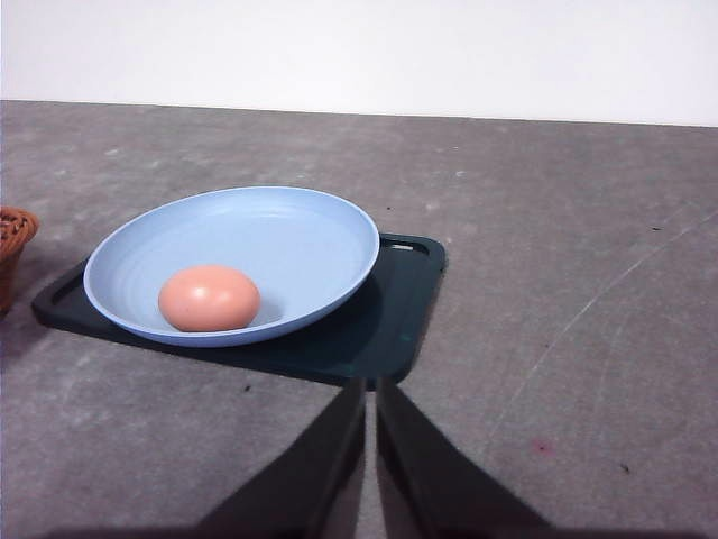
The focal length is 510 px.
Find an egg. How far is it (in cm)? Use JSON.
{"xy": [210, 297], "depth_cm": 28.8}
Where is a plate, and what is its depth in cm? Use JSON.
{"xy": [320, 241], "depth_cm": 39.8}
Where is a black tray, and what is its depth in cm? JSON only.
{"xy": [393, 319], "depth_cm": 32.7}
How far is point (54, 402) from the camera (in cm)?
28.2
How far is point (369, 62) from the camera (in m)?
0.685
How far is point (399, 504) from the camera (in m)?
0.083
